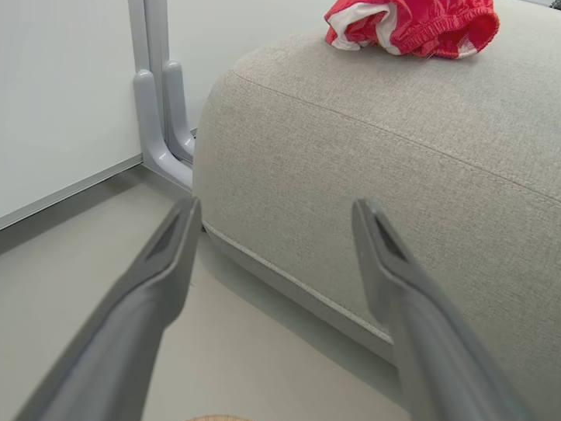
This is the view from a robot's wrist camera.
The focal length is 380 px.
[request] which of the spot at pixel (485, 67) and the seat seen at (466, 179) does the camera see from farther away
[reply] The spot at pixel (485, 67)
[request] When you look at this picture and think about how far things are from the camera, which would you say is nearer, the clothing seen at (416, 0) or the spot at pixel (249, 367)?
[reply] The clothing seen at (416, 0)
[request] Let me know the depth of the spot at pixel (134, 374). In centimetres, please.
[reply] 6.7 cm
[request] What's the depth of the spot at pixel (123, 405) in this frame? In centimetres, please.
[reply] 6.2 cm
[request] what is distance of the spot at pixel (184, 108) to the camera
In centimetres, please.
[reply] 77.6 cm
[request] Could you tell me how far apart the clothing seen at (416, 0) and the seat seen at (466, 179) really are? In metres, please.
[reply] 0.218 m
